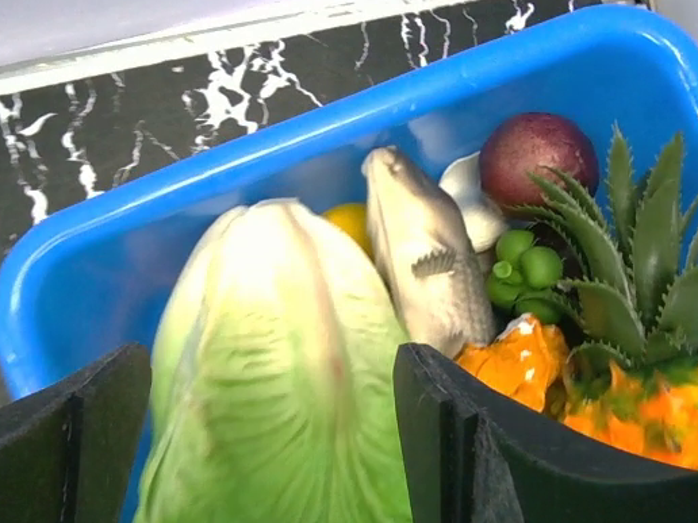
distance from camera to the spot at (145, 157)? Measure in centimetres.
35.4 cm.
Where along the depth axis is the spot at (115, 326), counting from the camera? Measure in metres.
0.266 m.
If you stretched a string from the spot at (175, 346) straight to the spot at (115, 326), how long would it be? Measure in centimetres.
5.2 cm.
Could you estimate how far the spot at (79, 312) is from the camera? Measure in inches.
9.3 in.
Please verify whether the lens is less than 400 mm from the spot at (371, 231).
Yep.
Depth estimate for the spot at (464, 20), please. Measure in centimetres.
38.9 cm.
